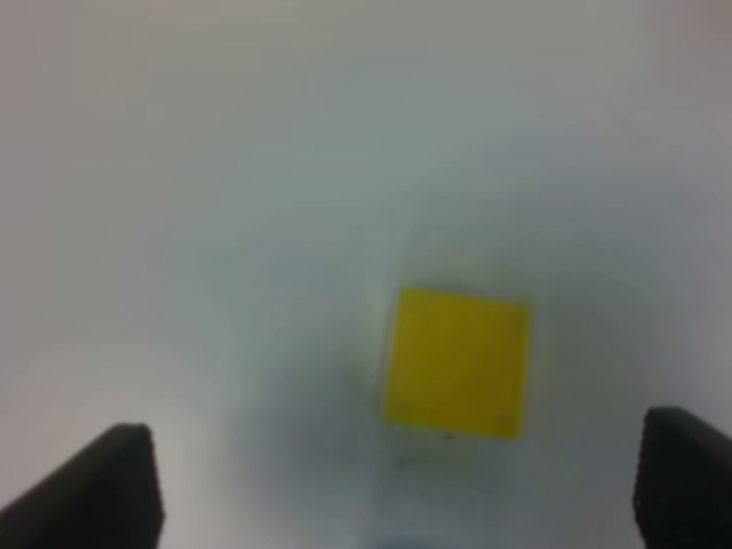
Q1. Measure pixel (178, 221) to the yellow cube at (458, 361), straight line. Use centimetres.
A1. 11.1

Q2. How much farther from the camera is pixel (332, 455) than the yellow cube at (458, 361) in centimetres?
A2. 3.3

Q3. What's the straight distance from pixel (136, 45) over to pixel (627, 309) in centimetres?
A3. 20.0

